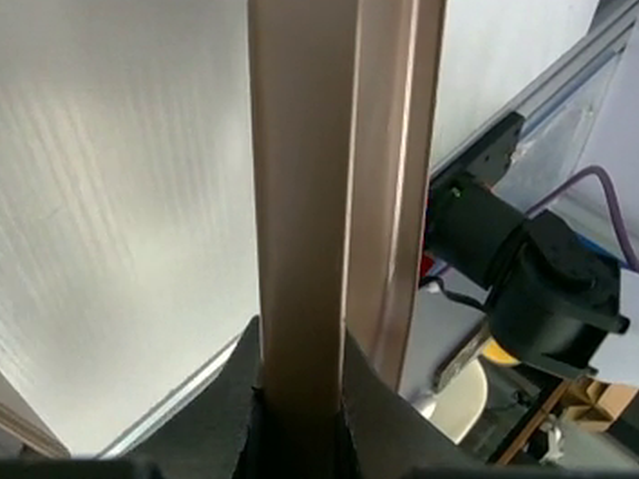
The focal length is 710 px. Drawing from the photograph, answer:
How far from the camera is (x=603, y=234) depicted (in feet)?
2.621

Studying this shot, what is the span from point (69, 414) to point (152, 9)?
0.201m

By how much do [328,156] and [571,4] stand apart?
50.9 centimetres

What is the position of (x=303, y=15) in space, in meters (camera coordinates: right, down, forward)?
(-0.002, -0.023, 0.074)

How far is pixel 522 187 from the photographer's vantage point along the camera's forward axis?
27.30 inches

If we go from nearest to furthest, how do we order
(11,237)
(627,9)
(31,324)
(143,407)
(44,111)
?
(44,111) → (11,237) → (31,324) → (143,407) → (627,9)

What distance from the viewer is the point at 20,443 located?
262 millimetres

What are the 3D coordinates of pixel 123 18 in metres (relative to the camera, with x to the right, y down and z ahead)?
(-0.061, -0.069, 0.221)

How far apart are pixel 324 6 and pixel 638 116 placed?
0.752 m

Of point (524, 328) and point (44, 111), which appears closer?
point (44, 111)

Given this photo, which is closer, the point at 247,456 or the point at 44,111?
the point at 247,456

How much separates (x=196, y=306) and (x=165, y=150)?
115 mm

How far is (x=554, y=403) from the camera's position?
2387 millimetres

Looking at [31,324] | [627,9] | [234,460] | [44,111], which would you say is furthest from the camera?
[627,9]

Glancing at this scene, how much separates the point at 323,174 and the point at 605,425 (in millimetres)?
2506

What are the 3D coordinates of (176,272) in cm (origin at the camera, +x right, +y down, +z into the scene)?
(-6.7, 1.5, 33.1)

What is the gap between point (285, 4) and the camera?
0.074 metres

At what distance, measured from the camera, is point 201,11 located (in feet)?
0.801

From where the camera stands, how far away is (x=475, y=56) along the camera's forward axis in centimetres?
44.7

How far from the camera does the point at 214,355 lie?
416 mm

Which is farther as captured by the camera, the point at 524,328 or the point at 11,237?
the point at 524,328

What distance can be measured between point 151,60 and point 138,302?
0.409 ft

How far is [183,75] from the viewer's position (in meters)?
0.256
